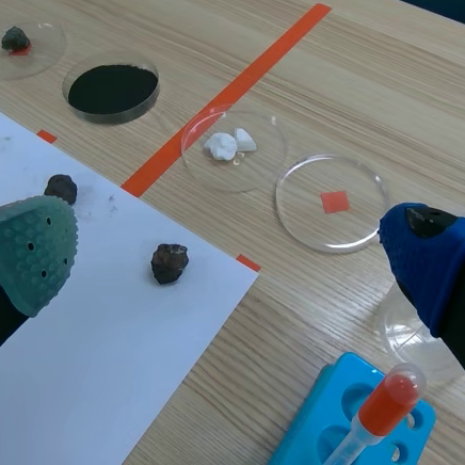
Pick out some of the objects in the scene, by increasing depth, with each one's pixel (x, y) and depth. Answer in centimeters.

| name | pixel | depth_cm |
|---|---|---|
| dark brown rock | [169, 261] | 28.6 |
| dark brown rock | [62, 186] | 31.9 |
| clear petri dish | [329, 203] | 33.7 |
| white chalk chunk | [221, 146] | 34.9 |
| clear petri dish | [246, 172] | 35.2 |
| white chalk chunk | [245, 143] | 35.7 |
| black powder | [102, 90] | 39.3 |
| clear petri dish | [111, 87] | 39.4 |
| dark brown rock | [15, 39] | 41.6 |

